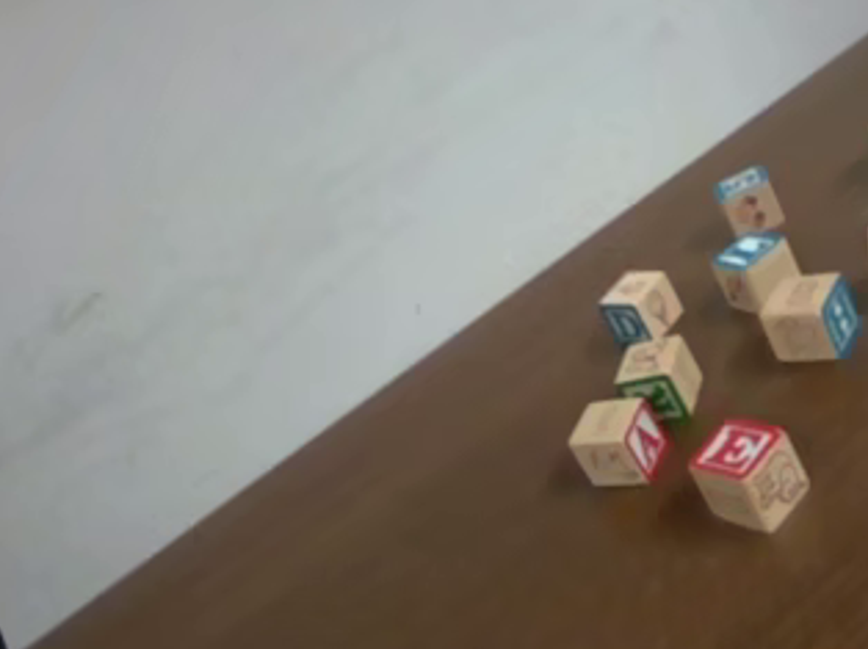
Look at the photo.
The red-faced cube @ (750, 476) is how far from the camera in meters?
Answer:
0.345
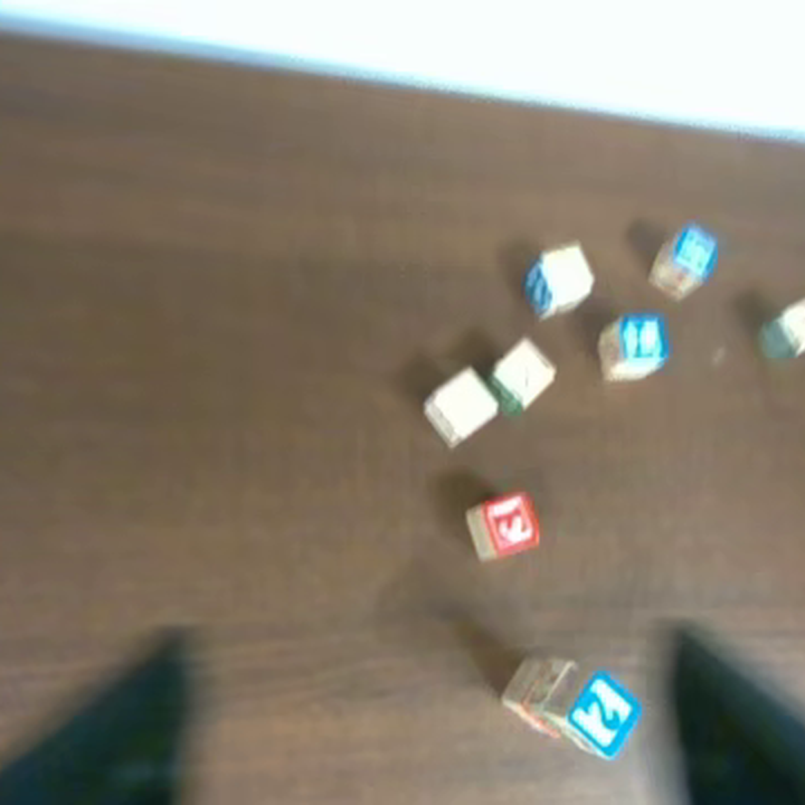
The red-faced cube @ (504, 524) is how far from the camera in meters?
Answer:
0.424
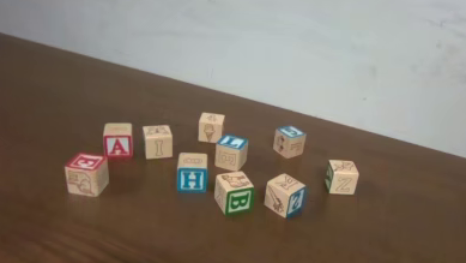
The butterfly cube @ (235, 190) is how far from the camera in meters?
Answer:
0.382
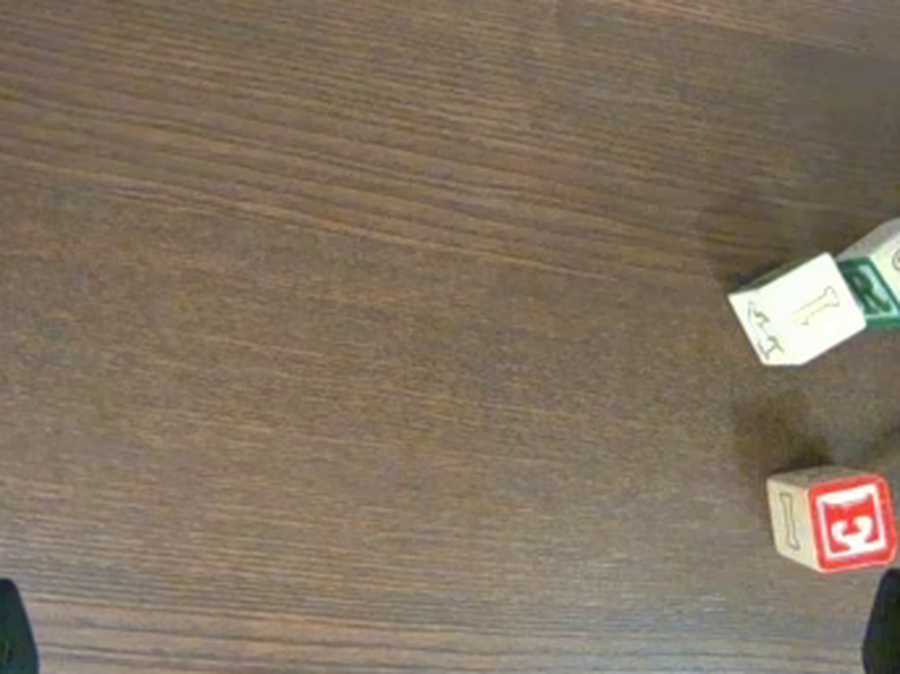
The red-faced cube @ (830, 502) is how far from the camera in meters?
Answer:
0.295
